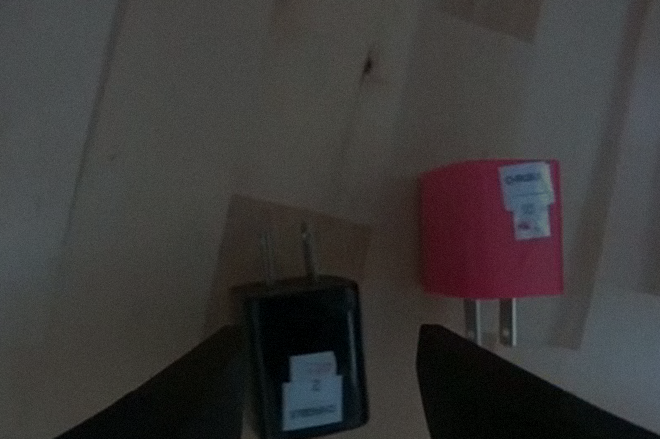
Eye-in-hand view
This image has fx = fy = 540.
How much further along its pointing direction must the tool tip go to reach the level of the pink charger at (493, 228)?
4.5 centimetres
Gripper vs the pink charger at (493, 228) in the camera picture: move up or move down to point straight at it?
Up
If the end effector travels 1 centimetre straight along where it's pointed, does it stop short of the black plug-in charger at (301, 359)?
Yes
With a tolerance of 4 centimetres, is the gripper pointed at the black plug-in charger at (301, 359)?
Yes
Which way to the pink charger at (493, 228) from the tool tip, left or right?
Right
